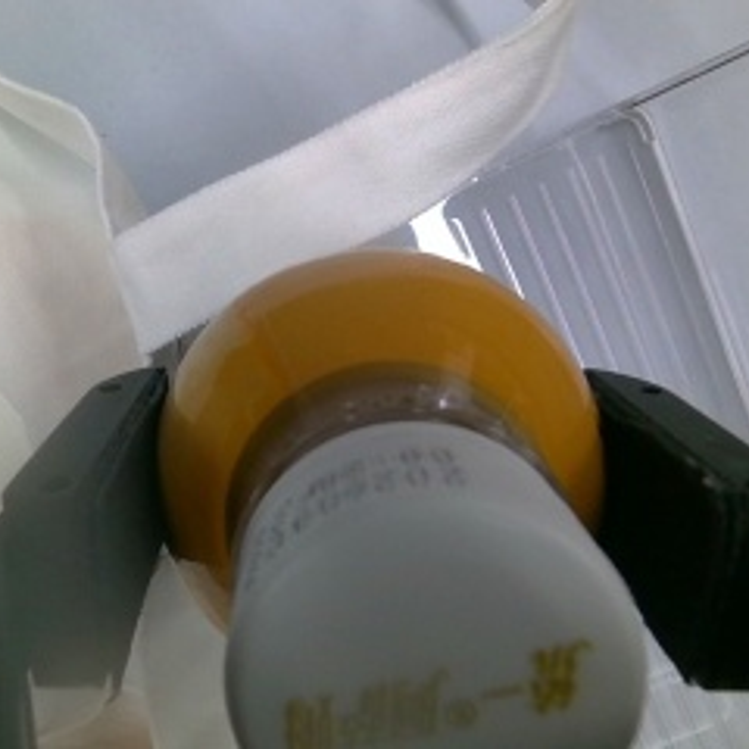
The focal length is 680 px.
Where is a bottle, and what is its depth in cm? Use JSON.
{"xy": [382, 447], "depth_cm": 6.3}
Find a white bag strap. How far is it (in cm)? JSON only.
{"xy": [354, 179], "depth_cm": 13.5}
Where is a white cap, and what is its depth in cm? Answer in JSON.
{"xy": [438, 631], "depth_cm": 5.4}
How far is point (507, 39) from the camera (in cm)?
13.8
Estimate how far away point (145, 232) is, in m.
0.135
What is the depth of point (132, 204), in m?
0.156
